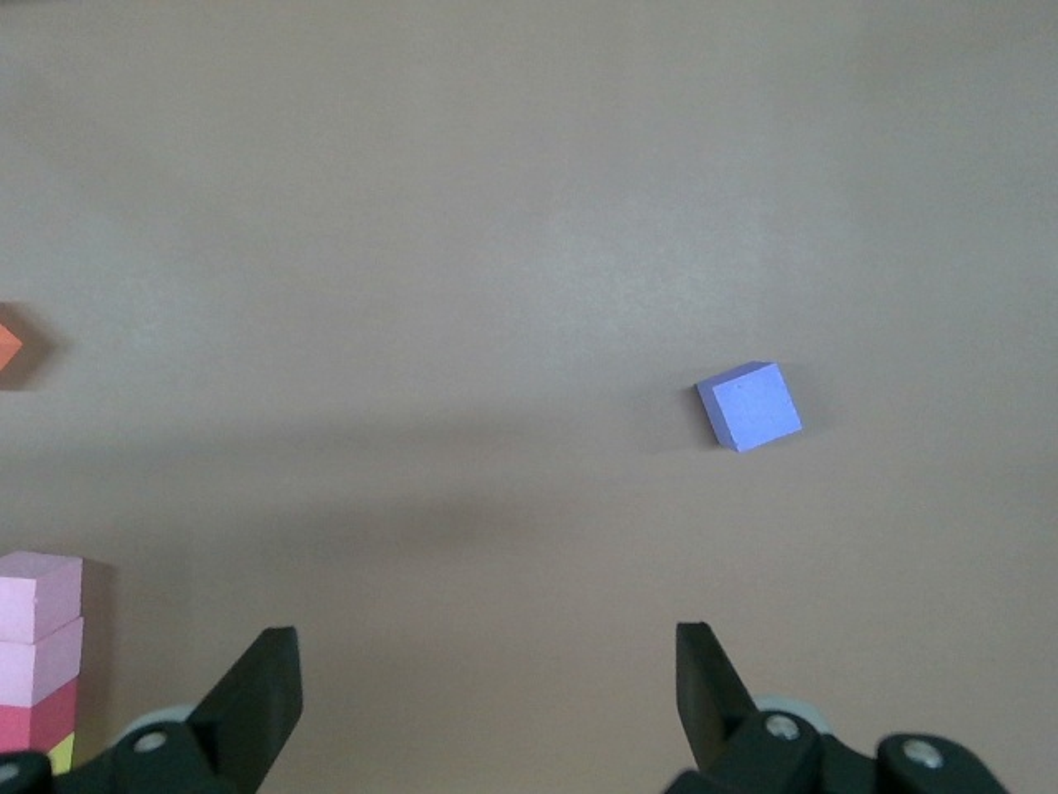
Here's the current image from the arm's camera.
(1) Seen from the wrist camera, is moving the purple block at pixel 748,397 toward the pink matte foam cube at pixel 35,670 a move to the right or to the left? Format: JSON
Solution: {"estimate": "left"}
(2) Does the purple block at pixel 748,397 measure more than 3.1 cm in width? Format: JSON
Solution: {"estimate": true}
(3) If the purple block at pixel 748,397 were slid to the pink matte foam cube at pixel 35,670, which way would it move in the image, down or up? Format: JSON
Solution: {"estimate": "down"}
